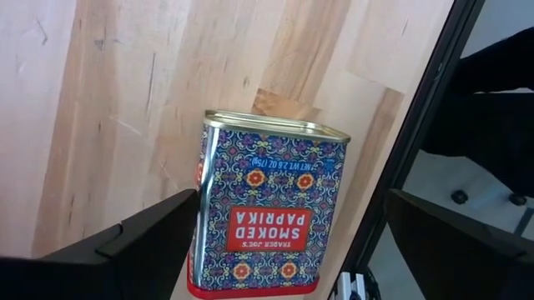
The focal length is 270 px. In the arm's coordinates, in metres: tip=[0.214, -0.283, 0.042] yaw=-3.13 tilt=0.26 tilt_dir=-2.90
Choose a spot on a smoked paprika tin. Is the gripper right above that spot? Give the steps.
Smoked paprika tin: at (267, 212)
Where the gripper would land: (288, 192)
Offset right in the picture: about -0.010 m
Offset up in the picture: about -0.008 m
Picture right, in the arm's axes = (cos(yaw), sin(yaw)) = (cos(-3.13), sin(-3.13)) = (-1.000, -0.012)
Picture up, in the arm's axes = (-sin(yaw), cos(yaw)) = (0.012, -1.000)
Move = offset right * picture right + offset up * picture up = -0.010 * (-1.000, -0.012) + (-0.008) * (0.012, -1.000) = (0.010, 0.008) m
New position = tip + move = (0.214, -0.283) + (0.010, 0.008) = (0.224, -0.275) m
Length of the move = sqrt(0.010^2 + 0.008^2) = 0.013 m
Lined up (within 0.02 m)? 0.013 < 0.02, so yes
